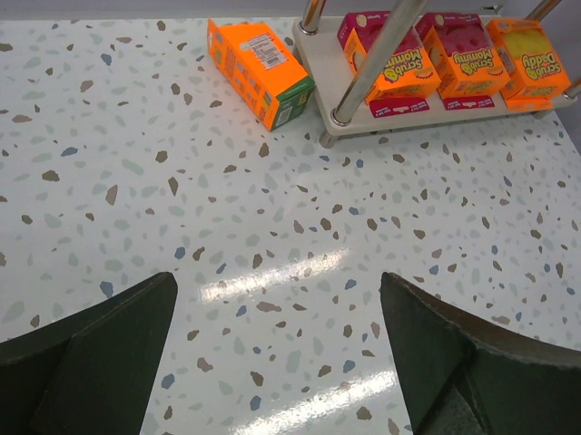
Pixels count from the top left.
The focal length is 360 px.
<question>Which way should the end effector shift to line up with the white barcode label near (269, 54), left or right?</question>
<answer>left</answer>
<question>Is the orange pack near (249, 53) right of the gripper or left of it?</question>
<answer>left</answer>
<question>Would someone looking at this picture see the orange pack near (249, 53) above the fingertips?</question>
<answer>yes</answer>
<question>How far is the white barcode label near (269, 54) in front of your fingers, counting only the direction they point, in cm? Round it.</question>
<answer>40 cm</answer>
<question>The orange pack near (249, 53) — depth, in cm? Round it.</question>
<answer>47 cm</answer>
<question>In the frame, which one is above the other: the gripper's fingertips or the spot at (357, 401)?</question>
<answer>the gripper's fingertips</answer>
